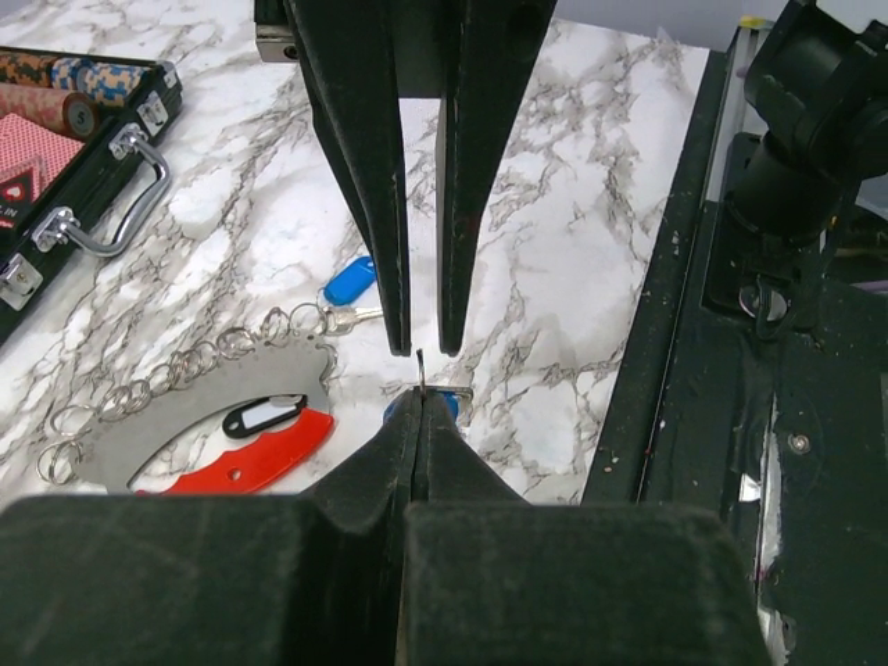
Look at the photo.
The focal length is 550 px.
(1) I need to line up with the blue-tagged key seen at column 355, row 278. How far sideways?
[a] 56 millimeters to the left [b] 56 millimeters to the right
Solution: a
